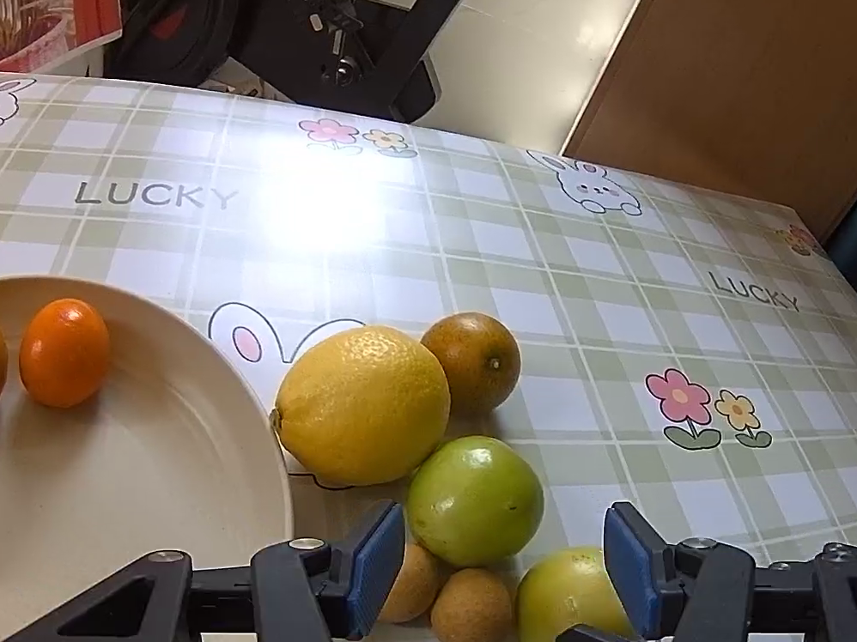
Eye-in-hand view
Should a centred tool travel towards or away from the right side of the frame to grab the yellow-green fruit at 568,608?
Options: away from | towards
towards
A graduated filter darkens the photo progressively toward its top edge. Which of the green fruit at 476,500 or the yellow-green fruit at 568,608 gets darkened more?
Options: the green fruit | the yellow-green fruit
the green fruit
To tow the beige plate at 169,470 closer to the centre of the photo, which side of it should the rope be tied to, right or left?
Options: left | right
right
